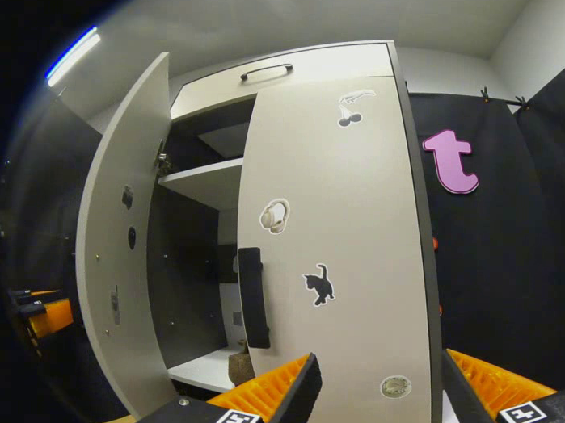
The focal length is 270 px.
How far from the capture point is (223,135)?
66.0 cm

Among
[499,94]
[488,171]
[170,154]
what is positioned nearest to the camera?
[170,154]

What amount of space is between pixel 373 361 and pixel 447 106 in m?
1.073

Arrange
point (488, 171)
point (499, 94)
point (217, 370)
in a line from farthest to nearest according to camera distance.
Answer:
1. point (499, 94)
2. point (488, 171)
3. point (217, 370)

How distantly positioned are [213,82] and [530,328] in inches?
49.03

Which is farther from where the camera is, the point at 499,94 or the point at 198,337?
the point at 499,94

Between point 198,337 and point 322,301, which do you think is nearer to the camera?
point 322,301

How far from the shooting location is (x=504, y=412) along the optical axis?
0.036 metres

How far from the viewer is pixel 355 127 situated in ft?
1.239

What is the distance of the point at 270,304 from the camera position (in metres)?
0.341

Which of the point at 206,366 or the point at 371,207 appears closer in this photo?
the point at 371,207

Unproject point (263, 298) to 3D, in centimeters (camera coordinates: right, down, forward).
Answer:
(-3.2, 13.5, 34.7)

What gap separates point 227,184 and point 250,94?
221 mm

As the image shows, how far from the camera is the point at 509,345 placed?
471mm

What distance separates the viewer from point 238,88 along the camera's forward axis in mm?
514

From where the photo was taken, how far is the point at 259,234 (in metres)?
0.377

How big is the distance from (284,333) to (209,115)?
52.4 centimetres

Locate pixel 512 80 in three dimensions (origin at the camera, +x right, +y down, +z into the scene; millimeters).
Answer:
(1481, -1184, 1075)

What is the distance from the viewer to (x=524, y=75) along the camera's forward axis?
93.0 centimetres

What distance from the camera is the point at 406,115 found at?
35.4 centimetres

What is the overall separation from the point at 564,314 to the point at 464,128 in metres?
0.888

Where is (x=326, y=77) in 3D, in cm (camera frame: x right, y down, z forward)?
(6.2, -29.8, 44.3)

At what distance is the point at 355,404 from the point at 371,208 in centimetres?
32.8
